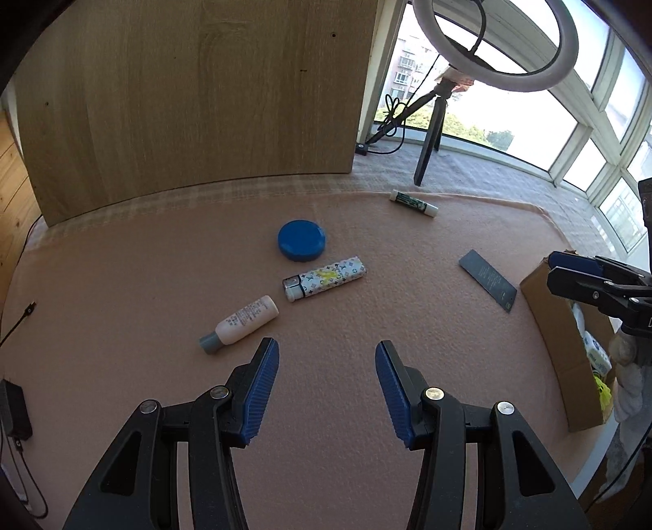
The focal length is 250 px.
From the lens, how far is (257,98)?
0.240 m

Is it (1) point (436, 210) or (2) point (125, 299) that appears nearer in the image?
(2) point (125, 299)

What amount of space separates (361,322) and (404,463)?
0.136 metres

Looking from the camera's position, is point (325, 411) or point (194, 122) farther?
point (194, 122)

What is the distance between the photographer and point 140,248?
23.3 centimetres

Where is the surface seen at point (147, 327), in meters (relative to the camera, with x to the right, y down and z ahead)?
(-0.170, 0.047, 0.189)

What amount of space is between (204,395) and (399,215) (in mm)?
308

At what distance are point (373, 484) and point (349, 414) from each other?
0.067 meters

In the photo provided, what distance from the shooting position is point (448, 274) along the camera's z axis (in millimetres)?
277

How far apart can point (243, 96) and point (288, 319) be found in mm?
266

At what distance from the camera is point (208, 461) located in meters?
0.045

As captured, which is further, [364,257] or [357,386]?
[364,257]

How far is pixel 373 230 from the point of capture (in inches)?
11.61

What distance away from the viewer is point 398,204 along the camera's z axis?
1.088 feet

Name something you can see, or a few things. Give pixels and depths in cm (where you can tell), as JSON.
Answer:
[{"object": "wooden board", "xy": [196, 102], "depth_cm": 21.8}, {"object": "cardboard box", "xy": [550, 310]}, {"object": "patterned lighter", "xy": [325, 278], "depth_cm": 23.6}, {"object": "grey cap", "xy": [211, 342], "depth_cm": 18.1}, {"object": "tripod", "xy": [428, 143], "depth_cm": 34.1}, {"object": "dark card", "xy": [488, 280], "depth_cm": 28.3}]

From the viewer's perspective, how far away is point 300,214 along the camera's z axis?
0.292 meters

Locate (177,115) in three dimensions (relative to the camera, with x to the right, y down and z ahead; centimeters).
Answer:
(-18.5, -20.1, 22.0)

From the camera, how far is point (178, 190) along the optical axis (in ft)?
0.958
